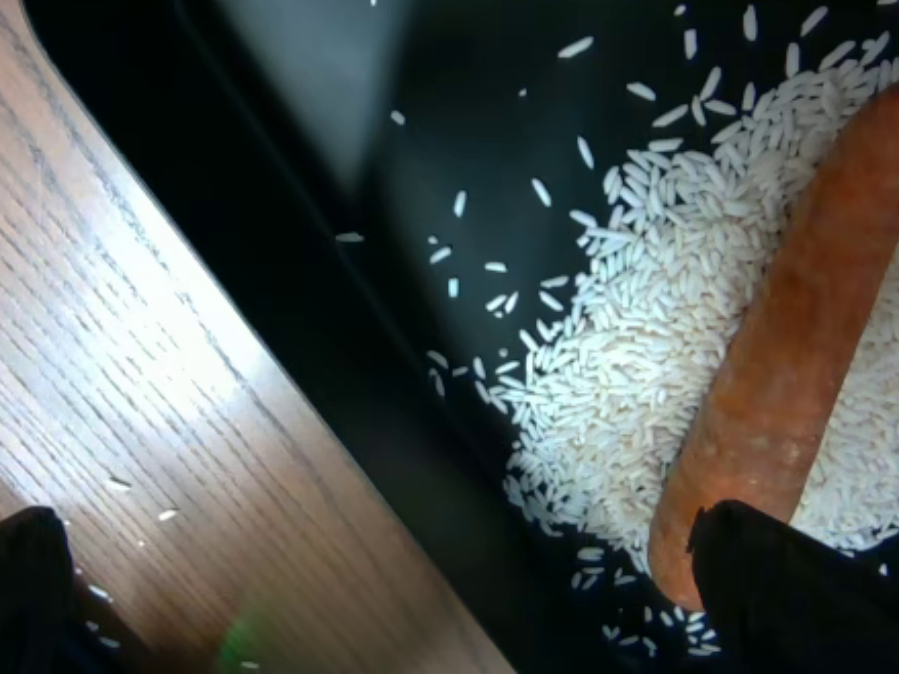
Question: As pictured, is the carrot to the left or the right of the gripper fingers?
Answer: Right.

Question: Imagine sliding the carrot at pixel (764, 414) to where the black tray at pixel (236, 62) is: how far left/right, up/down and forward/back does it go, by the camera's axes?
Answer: 11.6 cm to the left, 7.8 cm up, 0.2 cm forward.

